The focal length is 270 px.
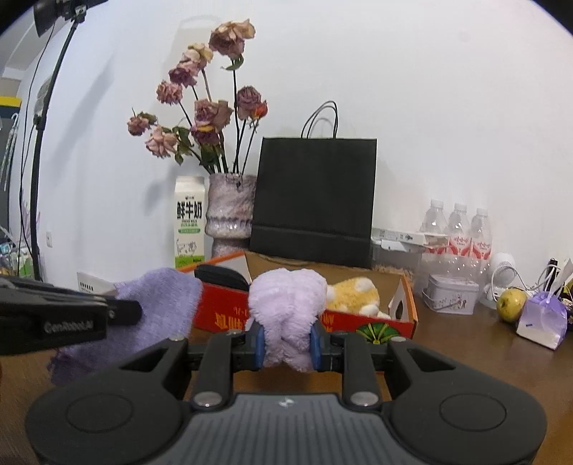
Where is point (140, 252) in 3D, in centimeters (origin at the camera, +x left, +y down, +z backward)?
(51.2, -2.1, -83.0)

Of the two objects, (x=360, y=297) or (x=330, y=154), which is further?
(x=330, y=154)

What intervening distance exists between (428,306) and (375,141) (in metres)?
0.346

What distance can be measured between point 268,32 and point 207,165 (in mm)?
476

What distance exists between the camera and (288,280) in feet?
0.486

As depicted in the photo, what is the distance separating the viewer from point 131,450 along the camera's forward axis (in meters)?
0.034

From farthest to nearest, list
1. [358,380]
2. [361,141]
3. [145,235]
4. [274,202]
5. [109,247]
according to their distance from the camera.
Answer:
[109,247] > [145,235] > [274,202] > [361,141] > [358,380]

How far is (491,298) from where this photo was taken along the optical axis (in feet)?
1.600

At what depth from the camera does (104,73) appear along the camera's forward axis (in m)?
0.782

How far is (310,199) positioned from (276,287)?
41.3cm

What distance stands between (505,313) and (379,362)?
498mm

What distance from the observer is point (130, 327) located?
17.1cm

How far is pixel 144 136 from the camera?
759 mm

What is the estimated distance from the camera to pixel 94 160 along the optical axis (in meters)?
0.850

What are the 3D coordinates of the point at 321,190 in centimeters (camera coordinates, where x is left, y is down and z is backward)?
(-6.8, -13.5, -51.7)

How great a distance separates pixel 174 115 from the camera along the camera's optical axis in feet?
2.337

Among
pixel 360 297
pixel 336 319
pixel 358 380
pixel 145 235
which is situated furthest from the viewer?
pixel 145 235

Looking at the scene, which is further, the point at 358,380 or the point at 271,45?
the point at 271,45

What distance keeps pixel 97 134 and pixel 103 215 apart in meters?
0.365

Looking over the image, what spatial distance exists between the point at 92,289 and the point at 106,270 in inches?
6.50

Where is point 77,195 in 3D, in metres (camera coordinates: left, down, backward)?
(0.957, -0.287, -0.910)

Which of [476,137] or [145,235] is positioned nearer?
[476,137]

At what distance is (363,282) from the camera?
0.309 meters
